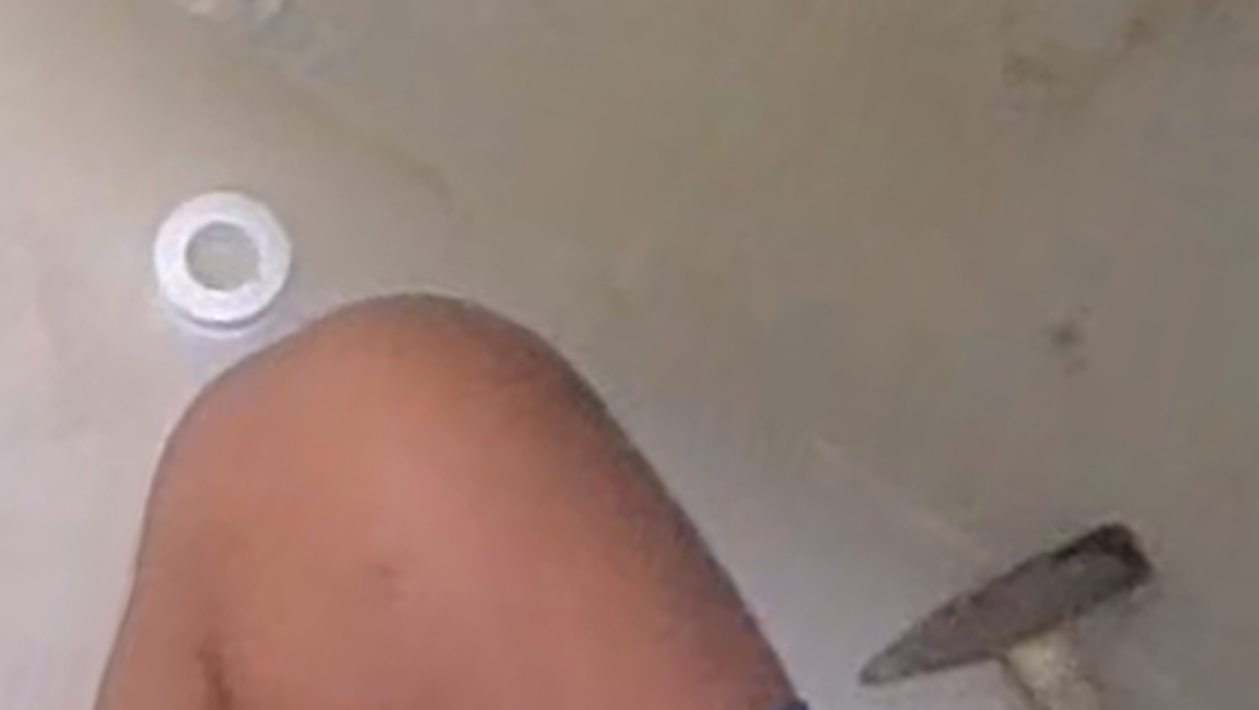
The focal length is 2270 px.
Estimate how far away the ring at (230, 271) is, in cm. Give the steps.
Edge pixels: (221, 191), (221, 335)
True size ≈ 5.2 cm
Size in pixels = 335 - 191 = 144 px
Depth = focal length · true size / size in pixels = 2270 · 5.2 / 144 = 82.0 cm
